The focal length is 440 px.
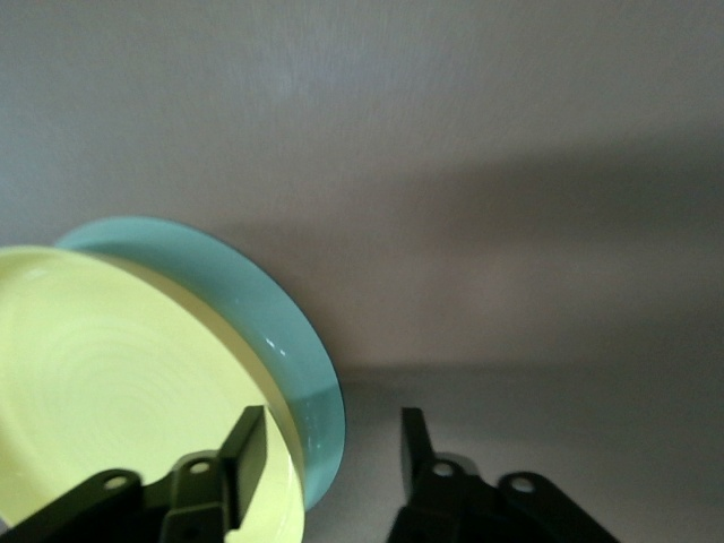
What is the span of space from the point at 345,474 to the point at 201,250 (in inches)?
4.93

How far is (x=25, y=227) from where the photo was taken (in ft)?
0.689

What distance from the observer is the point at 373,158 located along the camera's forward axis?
0.521ft

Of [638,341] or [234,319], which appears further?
[234,319]

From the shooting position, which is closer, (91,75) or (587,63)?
(587,63)

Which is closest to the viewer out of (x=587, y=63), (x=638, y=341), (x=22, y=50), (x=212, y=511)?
(x=212, y=511)

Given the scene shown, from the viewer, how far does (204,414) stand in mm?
204

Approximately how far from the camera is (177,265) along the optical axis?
18.7cm

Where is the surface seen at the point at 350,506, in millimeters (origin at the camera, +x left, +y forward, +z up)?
(7, 217, -116)

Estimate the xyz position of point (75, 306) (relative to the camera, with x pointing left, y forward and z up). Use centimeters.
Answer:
(13.5, 20.2, -1.5)

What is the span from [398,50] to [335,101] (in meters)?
0.027

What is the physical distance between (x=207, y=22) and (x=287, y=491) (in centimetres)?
19.4

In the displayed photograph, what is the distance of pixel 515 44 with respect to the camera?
137 millimetres

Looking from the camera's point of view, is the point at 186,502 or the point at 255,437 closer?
the point at 186,502

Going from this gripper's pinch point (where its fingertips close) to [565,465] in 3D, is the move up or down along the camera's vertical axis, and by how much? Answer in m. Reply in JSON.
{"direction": "down", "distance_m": 0.020}

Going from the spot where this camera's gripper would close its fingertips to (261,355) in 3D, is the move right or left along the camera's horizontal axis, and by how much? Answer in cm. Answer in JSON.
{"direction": "left", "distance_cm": 3.3}

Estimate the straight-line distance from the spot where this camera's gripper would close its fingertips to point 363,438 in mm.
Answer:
42

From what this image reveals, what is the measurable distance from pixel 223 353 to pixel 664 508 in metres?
0.192

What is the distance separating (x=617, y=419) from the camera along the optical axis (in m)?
0.169

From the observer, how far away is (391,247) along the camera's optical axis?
168 millimetres

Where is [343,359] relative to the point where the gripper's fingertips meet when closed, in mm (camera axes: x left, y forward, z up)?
(-1, 26, 23)

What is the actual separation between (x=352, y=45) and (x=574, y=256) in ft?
0.347

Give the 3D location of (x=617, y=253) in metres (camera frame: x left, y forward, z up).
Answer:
(-0.087, 0.149, 0.007)

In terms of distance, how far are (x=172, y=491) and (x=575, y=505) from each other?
97 mm

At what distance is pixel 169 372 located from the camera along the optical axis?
0.201m

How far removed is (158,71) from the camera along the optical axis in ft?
0.551

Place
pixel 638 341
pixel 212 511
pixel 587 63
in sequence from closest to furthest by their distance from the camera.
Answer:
1. pixel 212 511
2. pixel 587 63
3. pixel 638 341
